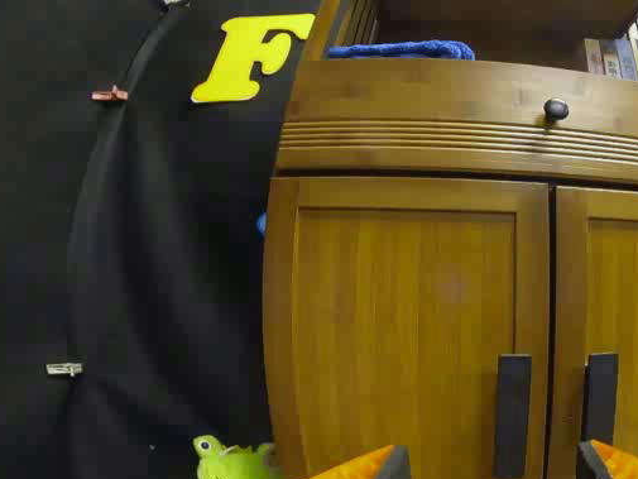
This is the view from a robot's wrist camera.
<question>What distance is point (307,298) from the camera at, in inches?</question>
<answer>15.8</answer>
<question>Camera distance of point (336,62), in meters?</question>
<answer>0.439</answer>
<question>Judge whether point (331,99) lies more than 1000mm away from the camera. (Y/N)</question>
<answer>N</answer>
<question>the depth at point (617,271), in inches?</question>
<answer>12.2</answer>
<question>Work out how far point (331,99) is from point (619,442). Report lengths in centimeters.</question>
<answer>53.1</answer>
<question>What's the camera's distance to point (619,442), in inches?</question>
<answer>11.2</answer>
